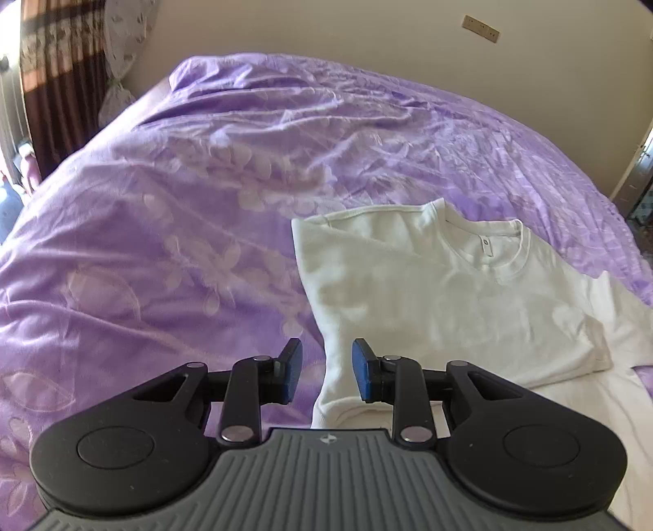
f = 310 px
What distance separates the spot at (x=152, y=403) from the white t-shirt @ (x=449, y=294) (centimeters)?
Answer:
It comes to 31.6 centimeters.
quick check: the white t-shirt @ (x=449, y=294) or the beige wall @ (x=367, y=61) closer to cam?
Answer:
Going with the white t-shirt.
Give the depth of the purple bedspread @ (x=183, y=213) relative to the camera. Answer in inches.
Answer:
10.8 inches or so.
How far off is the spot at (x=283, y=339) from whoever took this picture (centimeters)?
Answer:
About 24.0 centimeters from the camera.
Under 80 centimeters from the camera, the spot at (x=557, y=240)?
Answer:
yes
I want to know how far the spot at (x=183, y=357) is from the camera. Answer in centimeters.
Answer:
It's about 20.7 centimeters away.
